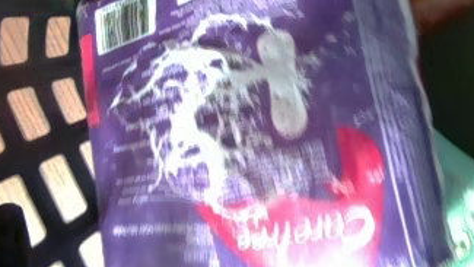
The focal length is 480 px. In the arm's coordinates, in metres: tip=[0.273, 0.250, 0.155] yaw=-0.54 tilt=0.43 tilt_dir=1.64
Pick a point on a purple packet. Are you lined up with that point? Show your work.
Purple packet: pixel (269, 178)
Going straight down, the gripper lands at: (287, 162)
Gap right in the image: about -0.006 m
Gap up in the image: about -0.006 m
Image right, in the arm's axes = (cos(yaw), sin(yaw)) = (cos(-0.54), sin(-0.54)) = (0.858, -0.514)
Image up, in the arm's axes = (-sin(yaw), cos(yaw)) = (0.514, 0.858)
Move = gap right * image right + gap up * image up = -0.006 * (0.858, -0.514) + (-0.006) * (0.514, 0.858) = (-0.008, -0.002) m
Goal = tip + move = (0.273, 0.250) + (-0.008, -0.002) = (0.265, 0.248) m
Length of the move = sqrt((-0.008)^2 + (-0.002)^2) = 0.008 m
Lined up (within 0.02 m)? 0.008 < 0.02, so yes
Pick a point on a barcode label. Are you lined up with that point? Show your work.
Barcode label: pixel (126, 18)
Going straight down, the gripper lands at: (287, 162)
Gap right in the image: about -0.069 m
Gap up in the image: about 0.041 m
Image right, in the arm's axes = (cos(yaw), sin(yaw)) = (cos(-0.54), sin(-0.54)) = (0.858, -0.514)
Image up, in the arm's axes = (-sin(yaw), cos(yaw)) = (0.514, 0.858)
Move = gap right * image right + gap up * image up = -0.069 * (0.858, -0.514) + 0.041 * (0.514, 0.858) = (-0.038, 0.071) m
Goal = tip + move = (0.273, 0.250) + (-0.038, 0.071) = (0.235, 0.321) m
Length of the move = sqrt((-0.038)^2 + 0.071^2) = 0.081 m
Lined up (within 0.02 m)? 0.081 >= 0.02, so no
